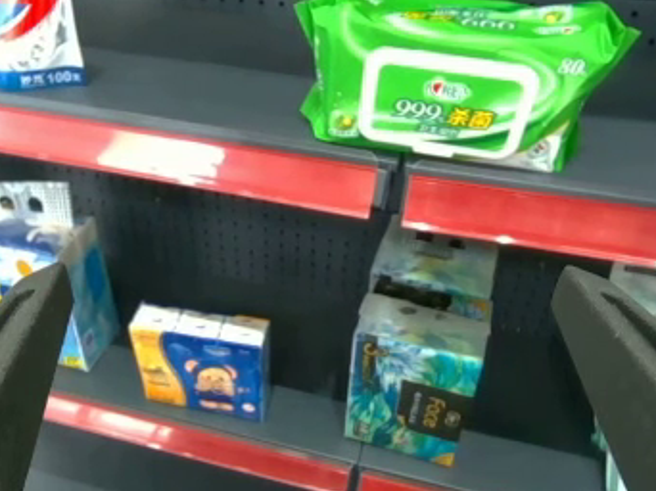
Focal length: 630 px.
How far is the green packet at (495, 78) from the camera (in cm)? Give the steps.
Actual span ≈ 18.8 cm
Opposite edges: (316, 62), (593, 88)
Span in the image = √((593 - 316)² + (88 - 62)²) = 278 px
Depth = focal length · actual span / span in the image = 630 · 18.8 / 278 = 42.6 cm
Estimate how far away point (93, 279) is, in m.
0.782
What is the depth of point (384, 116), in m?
0.457
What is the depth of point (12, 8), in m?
0.520
